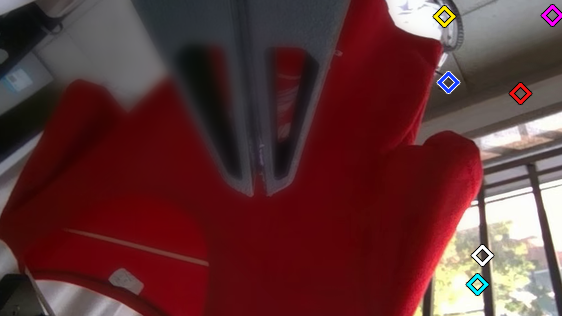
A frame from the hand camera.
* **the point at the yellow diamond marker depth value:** 38.2 inches
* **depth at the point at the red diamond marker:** 48.7 inches
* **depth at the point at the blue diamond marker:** 55.5 inches
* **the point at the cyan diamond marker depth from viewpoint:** 38.4 inches
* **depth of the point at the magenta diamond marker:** 47.8 inches
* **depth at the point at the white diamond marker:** 40.2 inches
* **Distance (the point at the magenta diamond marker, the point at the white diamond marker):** 28.3 inches
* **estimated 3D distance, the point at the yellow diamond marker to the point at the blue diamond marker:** 18.8 inches
